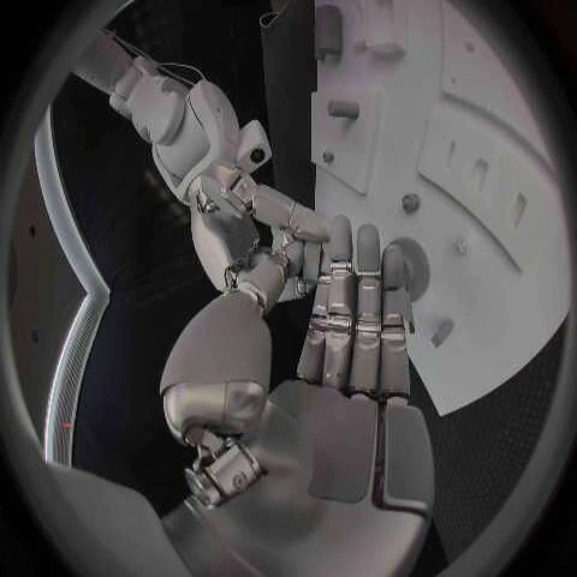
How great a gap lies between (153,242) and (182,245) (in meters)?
0.28

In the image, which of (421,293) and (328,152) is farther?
(328,152)

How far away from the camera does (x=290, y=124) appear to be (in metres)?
0.35

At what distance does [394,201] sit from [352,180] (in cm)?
6.8

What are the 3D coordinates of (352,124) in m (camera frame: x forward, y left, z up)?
(0.156, -0.076, 0.163)

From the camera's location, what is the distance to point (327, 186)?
282mm

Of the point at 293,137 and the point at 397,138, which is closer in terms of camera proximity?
the point at 397,138

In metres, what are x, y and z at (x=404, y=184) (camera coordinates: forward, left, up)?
(0.134, -0.118, 0.087)

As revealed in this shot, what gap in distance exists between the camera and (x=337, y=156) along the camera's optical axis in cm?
20.8

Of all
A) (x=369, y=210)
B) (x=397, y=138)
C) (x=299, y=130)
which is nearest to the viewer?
(x=397, y=138)

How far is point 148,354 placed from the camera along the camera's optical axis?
0.71 m

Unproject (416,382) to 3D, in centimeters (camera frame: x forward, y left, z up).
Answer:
(18.0, -18.0, -10.9)

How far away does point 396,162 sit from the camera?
13.4 cm

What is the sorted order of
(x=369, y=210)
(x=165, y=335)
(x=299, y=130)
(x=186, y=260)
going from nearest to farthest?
(x=369, y=210)
(x=299, y=130)
(x=165, y=335)
(x=186, y=260)

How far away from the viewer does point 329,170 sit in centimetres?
23.6

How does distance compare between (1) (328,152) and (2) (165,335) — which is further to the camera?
(2) (165,335)

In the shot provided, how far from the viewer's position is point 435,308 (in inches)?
5.28

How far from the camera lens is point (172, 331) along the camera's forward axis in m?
0.81

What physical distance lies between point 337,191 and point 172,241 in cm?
157.7

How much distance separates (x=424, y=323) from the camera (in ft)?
0.50

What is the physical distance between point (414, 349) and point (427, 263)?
0.10 meters

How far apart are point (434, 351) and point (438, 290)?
2.43 inches

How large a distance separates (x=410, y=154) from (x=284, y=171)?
1.526ft
